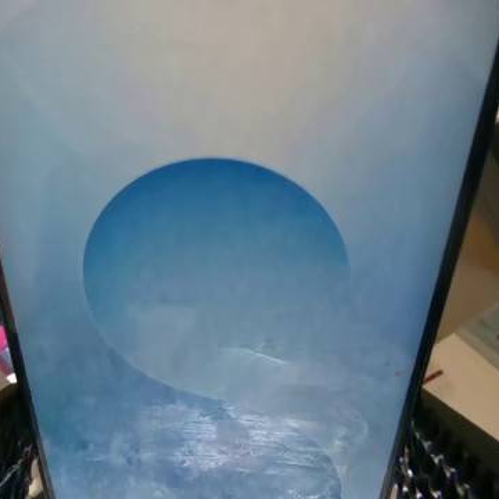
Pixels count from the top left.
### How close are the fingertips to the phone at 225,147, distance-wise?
2.2 inches

